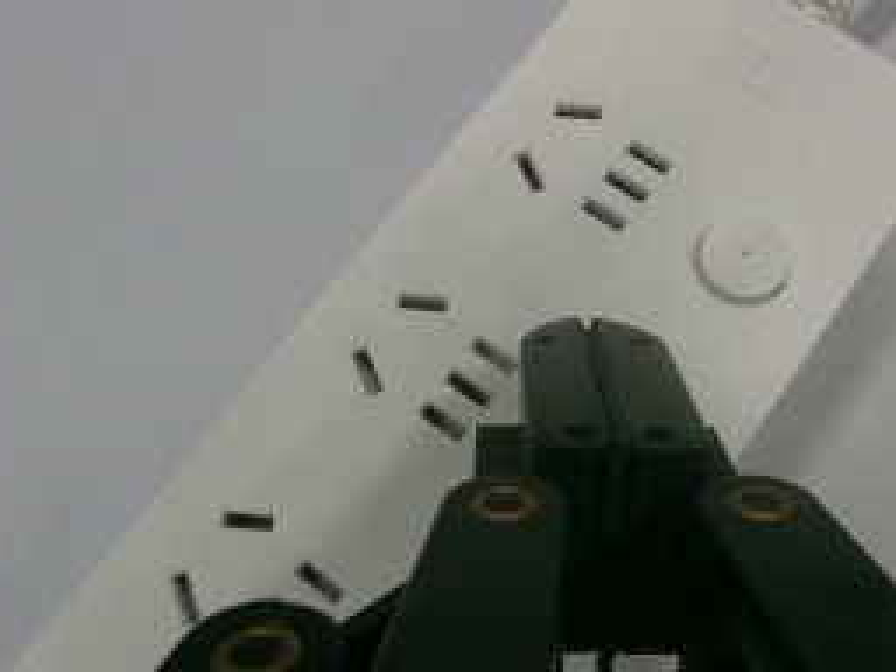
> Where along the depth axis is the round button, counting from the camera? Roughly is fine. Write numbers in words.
twelve centimetres
